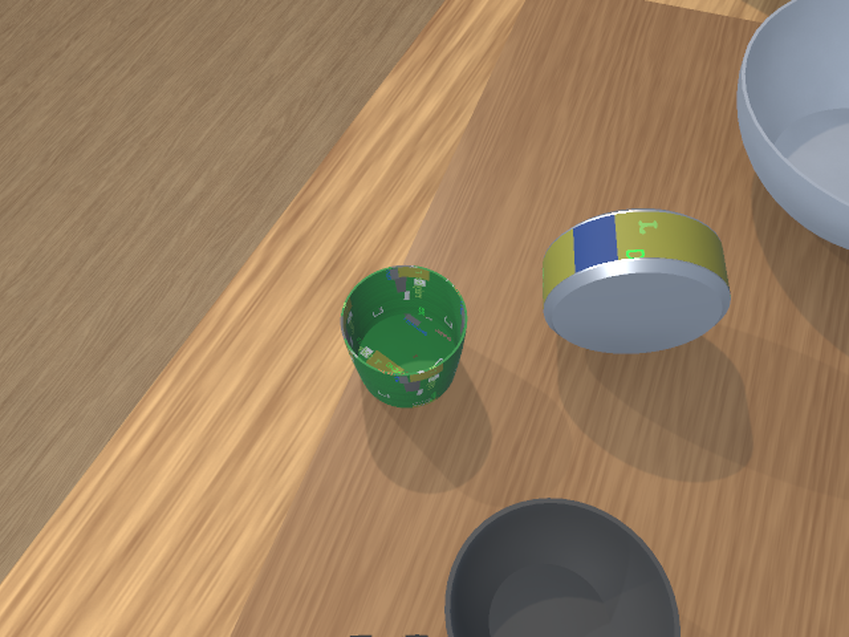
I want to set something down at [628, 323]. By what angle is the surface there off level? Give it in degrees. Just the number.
90
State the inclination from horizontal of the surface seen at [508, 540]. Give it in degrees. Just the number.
60
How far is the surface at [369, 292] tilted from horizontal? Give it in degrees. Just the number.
86
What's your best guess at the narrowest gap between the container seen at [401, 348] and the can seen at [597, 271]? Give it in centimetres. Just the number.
3.8
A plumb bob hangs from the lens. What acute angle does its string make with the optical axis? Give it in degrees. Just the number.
30
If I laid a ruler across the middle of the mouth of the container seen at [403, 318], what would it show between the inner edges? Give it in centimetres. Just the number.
5.9
